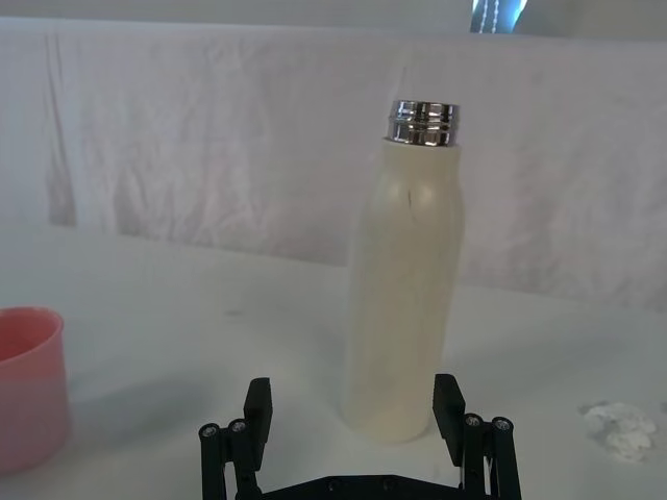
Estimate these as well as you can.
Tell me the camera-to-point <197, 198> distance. Approximately 65.6 cm.
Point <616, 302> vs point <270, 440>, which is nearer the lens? Pretty sure it's point <270, 440>.
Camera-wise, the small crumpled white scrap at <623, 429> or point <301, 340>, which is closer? The small crumpled white scrap at <623, 429>, it seems.
